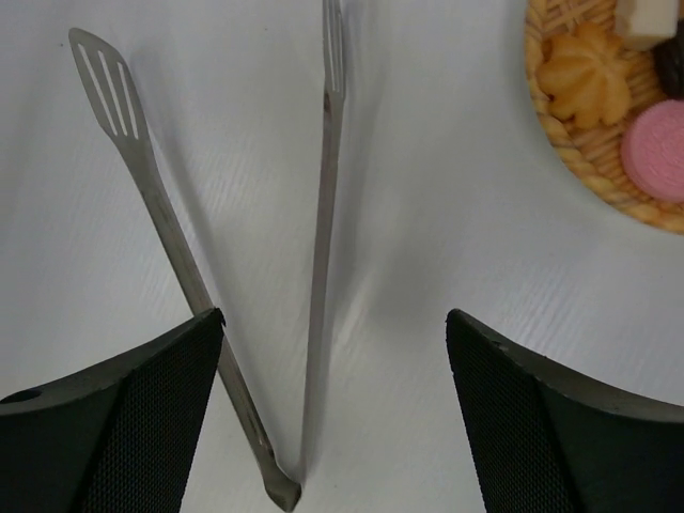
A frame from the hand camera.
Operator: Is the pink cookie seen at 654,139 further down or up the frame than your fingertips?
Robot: The pink cookie seen at 654,139 is further up in the frame.
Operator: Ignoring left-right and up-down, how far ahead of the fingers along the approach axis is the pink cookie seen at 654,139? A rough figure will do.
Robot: Counting only the direction the gripper points, the pink cookie seen at 654,139 is ahead of the jaw tips by 7 centimeters.
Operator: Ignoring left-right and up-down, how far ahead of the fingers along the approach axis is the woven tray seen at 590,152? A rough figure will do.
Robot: Counting only the direction the gripper points, the woven tray seen at 590,152 is ahead of the jaw tips by 7 centimeters.
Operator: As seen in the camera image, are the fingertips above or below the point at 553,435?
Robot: In the camera image, the fingertips are above the point at 553,435.
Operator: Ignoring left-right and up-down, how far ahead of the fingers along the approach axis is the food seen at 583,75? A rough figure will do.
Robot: Counting only the direction the gripper points, the food seen at 583,75 is ahead of the jaw tips by 9 centimeters.
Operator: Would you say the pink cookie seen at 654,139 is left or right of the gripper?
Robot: To line up with the pink cookie seen at 654,139, the gripper must shift right.
